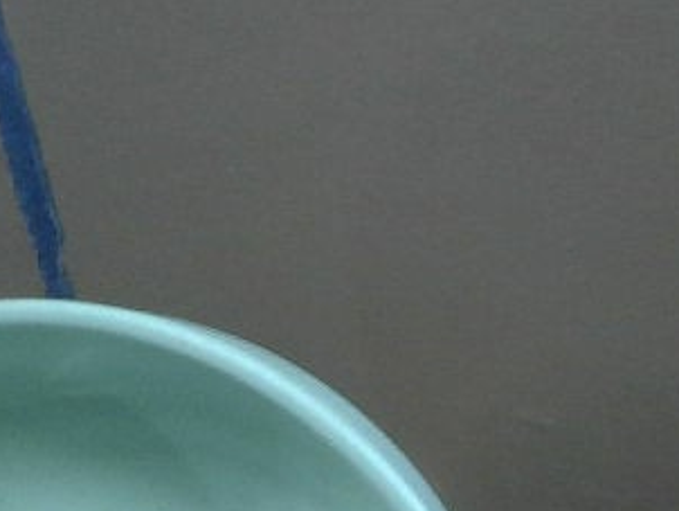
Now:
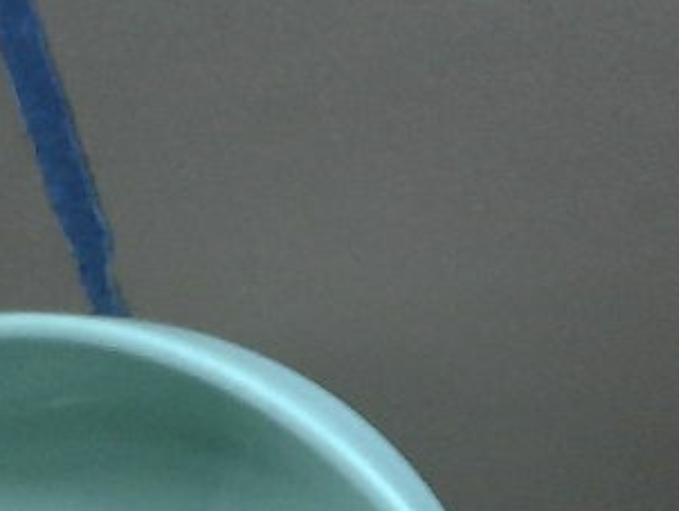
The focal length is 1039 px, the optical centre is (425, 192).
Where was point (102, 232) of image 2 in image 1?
[55, 230]
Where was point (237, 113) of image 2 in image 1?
[160, 145]
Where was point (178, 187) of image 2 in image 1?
[114, 199]
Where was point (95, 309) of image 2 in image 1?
[56, 291]
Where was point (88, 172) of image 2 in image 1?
[47, 183]
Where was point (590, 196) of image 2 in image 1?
[422, 227]
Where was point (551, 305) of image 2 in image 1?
[390, 309]
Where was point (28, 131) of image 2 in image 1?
[3, 148]
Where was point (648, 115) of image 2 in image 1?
[468, 168]
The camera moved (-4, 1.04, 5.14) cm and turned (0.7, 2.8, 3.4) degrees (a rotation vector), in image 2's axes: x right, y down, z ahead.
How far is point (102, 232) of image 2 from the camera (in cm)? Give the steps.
Match in image 1: (55, 230)
Lens distortion: small
Corrected for the turn = (55, 230) rotated by (-0.7, -2.8, -3.4) degrees = (0, 267)
Disparity in x = 0 - 102 = -102 px
Pixels from centre = 0 - 425 = -425 px
Depth = (focal length × move right - pixels from centre × move ahead) / disparity = (1039 × (-4) - (-425) × 5.14) / (-102) = (-4156 - (-2184.5)) / (-102) = -1971.5 / (-102) = 19.3 cm
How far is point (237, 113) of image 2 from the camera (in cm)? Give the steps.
Match in image 1: (160, 145)
Lens distortion: small
Corrected for the turn = (160, 145) rotated by (-0.7, -2.8, -3.4) degrees = (103, 175)
Disparity in x = 103 - 237 = -134 px
Pixels from centre = 103 - 425 = -322 px
Depth = (focal length × move right - pixels from centre × move ahead) / disparity = (1039 × (-4) - (-322) × 5.14) / (-134) = (-4156 - (-1655.08)) / (-134) = -2500.92 / (-134) = 18.7 cm
